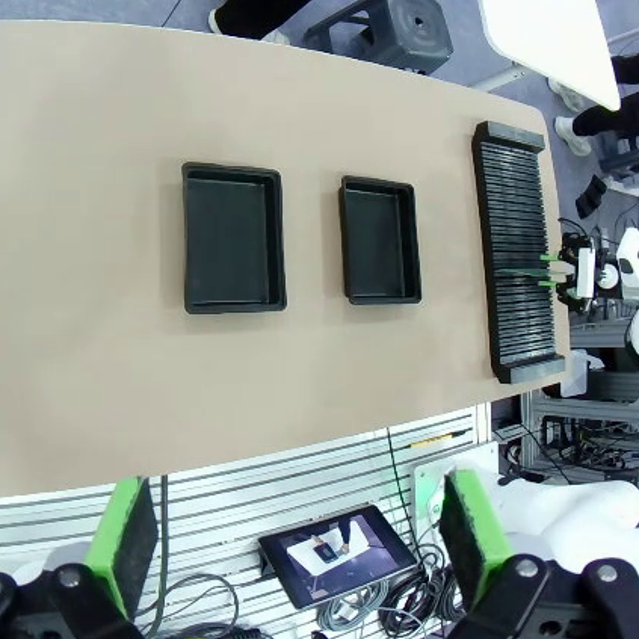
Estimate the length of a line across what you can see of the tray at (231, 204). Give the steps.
Real size ≈ 12.8 cm
Edges: (187, 238), (282, 237)
Apparent size = √((282 − 187)² + (238 − 237)²) = 95 px
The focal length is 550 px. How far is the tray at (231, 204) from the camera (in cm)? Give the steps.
Depth = focal length × real size ÷ apparent size = 550 × 12.8 ÷ 95 = 74.1 cm
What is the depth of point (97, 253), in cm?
62.7
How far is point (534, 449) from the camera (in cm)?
216.4
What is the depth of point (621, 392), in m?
1.988
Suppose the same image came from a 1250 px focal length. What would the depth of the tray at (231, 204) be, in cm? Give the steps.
Depth = focal length × real size ÷ apparent size = 1250 × 12.8 ÷ 95 = 168.4 cm
